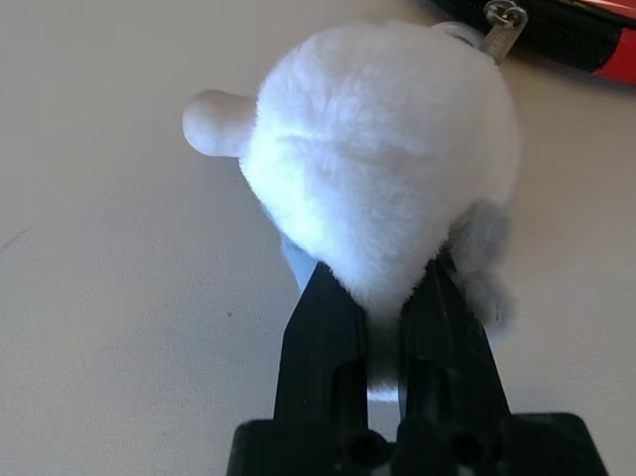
How much is the distance from the surface at x=331, y=310 to the surface at x=458, y=388? Approximately 1.1 in
Check if the surface at x=36, y=282 is closer to camera than the surface at x=331, y=310. Return a boolean. False
Work out how far the surface at x=98, y=269 is from the camera's viewpoint. Approximately 5.6 in
Which is further off, the surface at x=458, y=388 or the surface at x=166, y=475? The surface at x=166, y=475
which one is more distant the surface at x=500, y=101 or the surface at x=617, y=82 The surface at x=617, y=82
